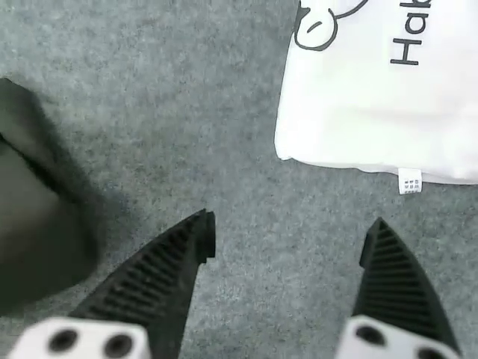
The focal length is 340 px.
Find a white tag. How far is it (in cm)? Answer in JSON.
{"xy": [408, 177], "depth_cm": 23.0}
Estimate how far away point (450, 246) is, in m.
0.263
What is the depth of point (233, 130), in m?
0.248
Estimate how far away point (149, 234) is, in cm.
26.3
